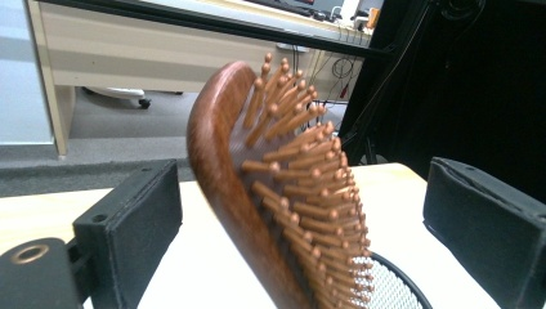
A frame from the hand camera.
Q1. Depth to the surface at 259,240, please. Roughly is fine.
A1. 8 cm.

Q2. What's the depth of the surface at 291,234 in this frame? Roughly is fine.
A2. 9 cm.

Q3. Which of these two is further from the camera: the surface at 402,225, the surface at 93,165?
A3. The surface at 93,165.

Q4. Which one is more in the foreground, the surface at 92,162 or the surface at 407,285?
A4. The surface at 407,285.

